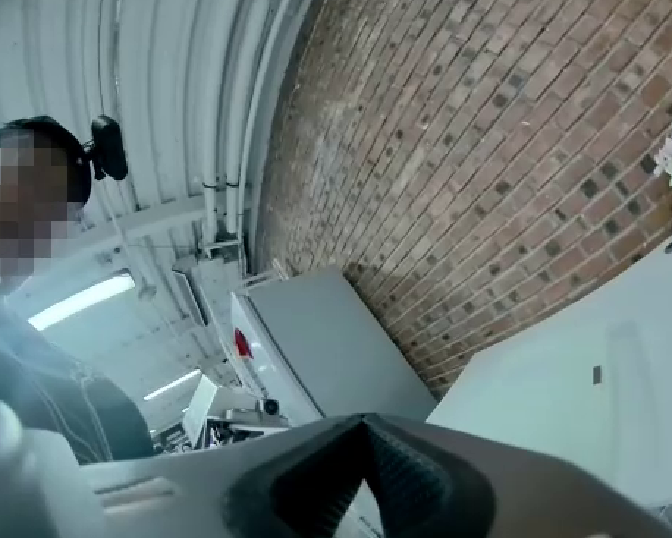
**Question:** distance from camera to the spot at pixel (165, 222)?
[A] 65.3 centimetres
[B] 104.2 centimetres
[C] 166.3 centimetres
[D] 40.9 centimetres
**Answer:** [C]

**Question:** Is the camera closer to the spot at pixel (175, 229) than to the spot at pixel (212, 144)?
[A] No
[B] Yes
**Answer:** [A]

**Question:** Ranking the spot at pixel (329, 405) and the spot at pixel (379, 276) by distance from the camera, which comes out farther?
[A] the spot at pixel (379, 276)
[B] the spot at pixel (329, 405)
**Answer:** [A]

